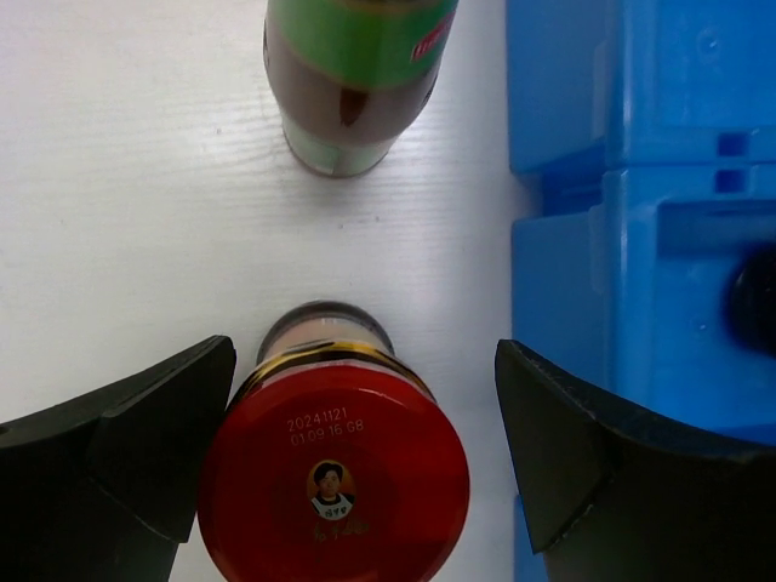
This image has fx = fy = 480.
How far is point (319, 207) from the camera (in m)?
0.238
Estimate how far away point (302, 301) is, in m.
0.242
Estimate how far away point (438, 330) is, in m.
0.253
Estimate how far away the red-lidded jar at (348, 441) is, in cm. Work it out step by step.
True size: about 5.8 cm
Edge pixels: (215, 441), (458, 441)
Size in pixels = 458 - 215 = 243 px
Depth = focal length * true size / size in pixels = 480 * 5.8 / 243 = 11.5 cm
